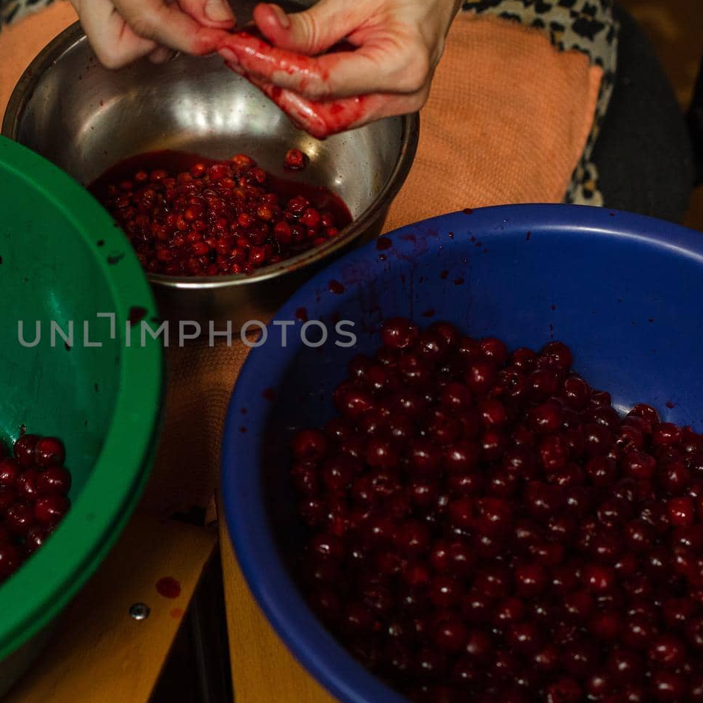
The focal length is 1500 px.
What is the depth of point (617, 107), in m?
0.890
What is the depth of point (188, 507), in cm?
77.0
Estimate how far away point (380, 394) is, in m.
0.676
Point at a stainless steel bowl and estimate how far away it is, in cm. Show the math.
Location: (209, 128)
Edges: (23, 76), (386, 214)
Span in pixels = sqrt((386 - 23)^2 + (214 - 76)^2) = 388 px
True span: about 20.5 cm
Depth = focal length * true span / span in pixels = 1500 * 20.5 / 388 = 79.3 cm
